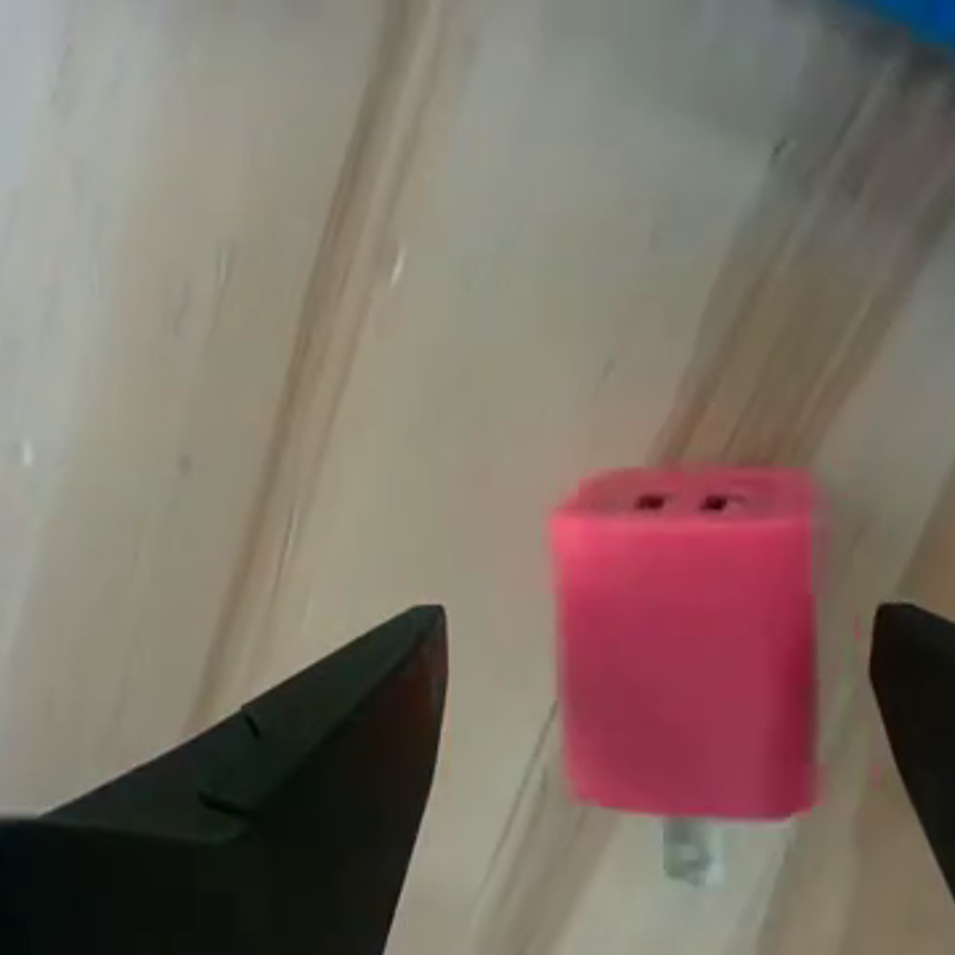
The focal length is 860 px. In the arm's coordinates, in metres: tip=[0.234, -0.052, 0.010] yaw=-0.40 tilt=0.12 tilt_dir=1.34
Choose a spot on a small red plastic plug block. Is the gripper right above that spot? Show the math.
Small red plastic plug block: pixel (688, 637)
Spot straight below the gripper: (665, 634)
Gap right in the picture: about 0.002 m
Gap up in the picture: about 0.002 m
Picture right, in the arm's axes = (cos(yaw), sin(yaw)) = (cos(-0.40), sin(-0.40)) = (0.921, -0.389)
Picture up, in the arm's axes = (-sin(yaw), cos(yaw)) = (0.389, 0.921)
Move = gap right * picture right + gap up * picture up = 0.002 * (0.921, -0.389) + 0.002 * (0.389, 0.921) = (0.003, 0.001) m
Goal = tip + move = (0.234, -0.052) + (0.003, 0.001) = (0.237, -0.051) m
Distance to move = sqrt(0.003^2 + 0.001^2) = 0.003 m
Lined up (within 0.02 m)? 0.003 < 0.02, so yes
